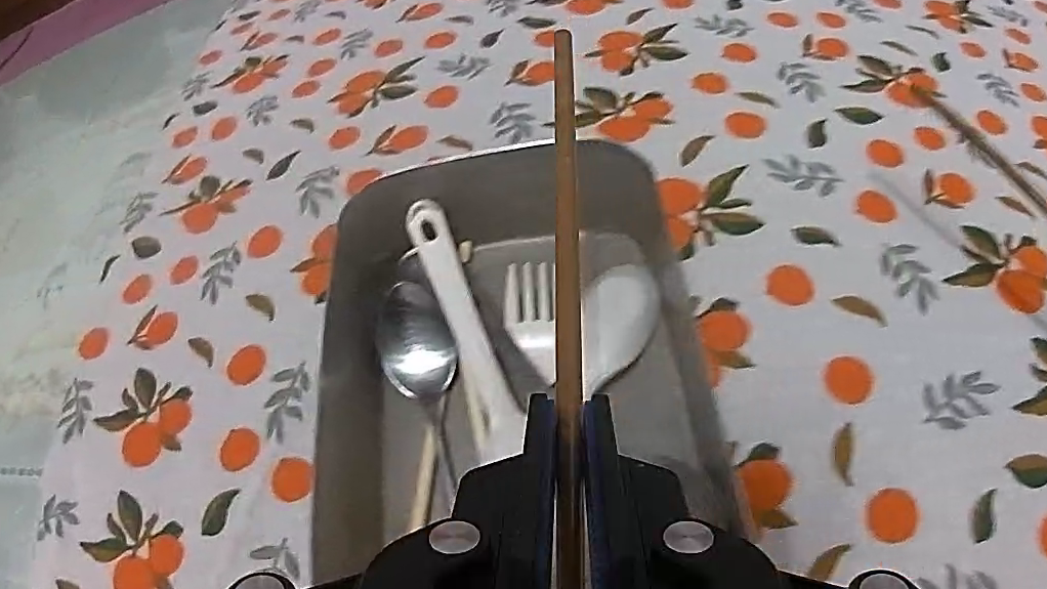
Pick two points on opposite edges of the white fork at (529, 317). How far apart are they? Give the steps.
Real size ≈ 3.9 cm
Edge pixels: (529, 263), (530, 360)
Apparent size = √((530 - 529)² + (360 - 263)²) = 97 px
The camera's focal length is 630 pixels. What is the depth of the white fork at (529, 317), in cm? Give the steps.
Depth = focal length · real size / apparent size = 630 · 3.9 / 97 = 25.3 cm
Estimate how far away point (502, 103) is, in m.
0.351
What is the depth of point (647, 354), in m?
0.243
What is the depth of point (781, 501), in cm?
20.2
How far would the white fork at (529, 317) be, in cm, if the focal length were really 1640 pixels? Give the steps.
Depth = focal length · real size / apparent size = 1640 · 3.9 / 97 = 65.9 cm
